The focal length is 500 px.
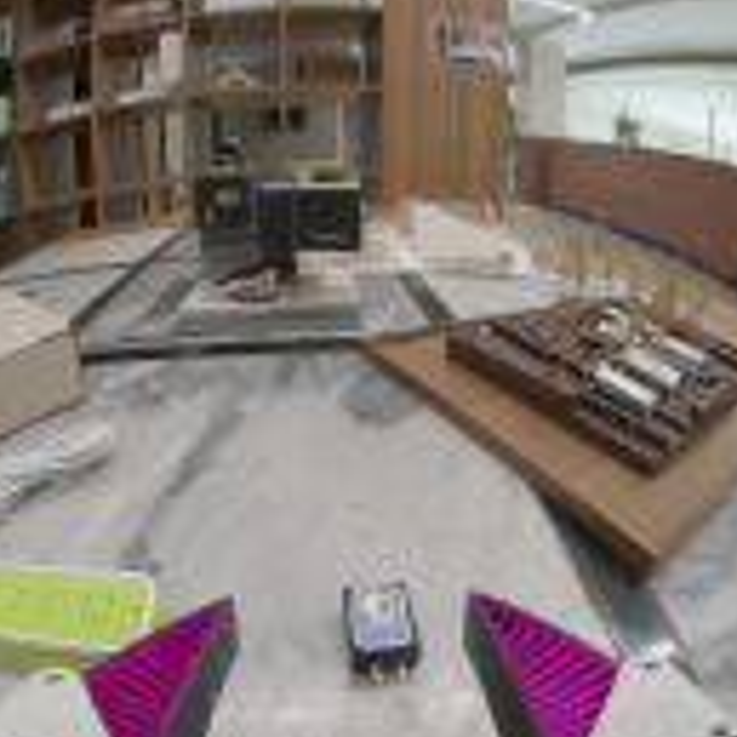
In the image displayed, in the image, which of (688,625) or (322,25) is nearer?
(688,625)

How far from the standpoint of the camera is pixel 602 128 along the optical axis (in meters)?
6.46

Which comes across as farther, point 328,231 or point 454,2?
point 454,2

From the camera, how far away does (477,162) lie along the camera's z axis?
2.67 metres

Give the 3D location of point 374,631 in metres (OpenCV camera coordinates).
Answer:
(0.005, 0.140, 0.242)

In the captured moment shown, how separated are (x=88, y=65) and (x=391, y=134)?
216.0 centimetres

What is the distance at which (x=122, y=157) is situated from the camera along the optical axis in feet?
9.27

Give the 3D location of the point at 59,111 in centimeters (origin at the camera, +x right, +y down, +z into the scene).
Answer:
(-174.8, -155.7, 219.9)

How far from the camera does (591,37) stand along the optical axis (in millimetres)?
5663

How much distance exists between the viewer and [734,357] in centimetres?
59.7

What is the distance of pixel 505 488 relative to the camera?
0.39 m

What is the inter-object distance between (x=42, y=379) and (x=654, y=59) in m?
7.76

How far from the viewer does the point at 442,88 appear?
247.7 cm

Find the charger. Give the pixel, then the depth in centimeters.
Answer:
(379, 625), 24.5 centimeters

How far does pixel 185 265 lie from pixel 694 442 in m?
1.03

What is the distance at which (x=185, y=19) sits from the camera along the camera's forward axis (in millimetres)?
2131

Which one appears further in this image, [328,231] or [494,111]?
[494,111]

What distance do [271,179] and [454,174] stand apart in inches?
83.51

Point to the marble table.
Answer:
(271,488)
